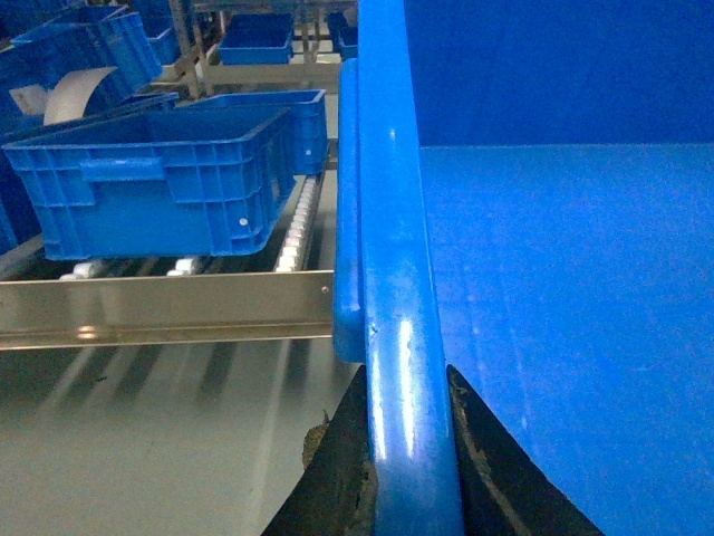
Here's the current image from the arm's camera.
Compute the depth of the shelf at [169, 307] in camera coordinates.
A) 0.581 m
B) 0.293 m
A
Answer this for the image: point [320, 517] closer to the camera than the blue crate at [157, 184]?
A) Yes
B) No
A
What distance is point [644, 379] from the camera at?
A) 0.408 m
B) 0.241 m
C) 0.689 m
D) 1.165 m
B
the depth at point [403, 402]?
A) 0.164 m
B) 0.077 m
B
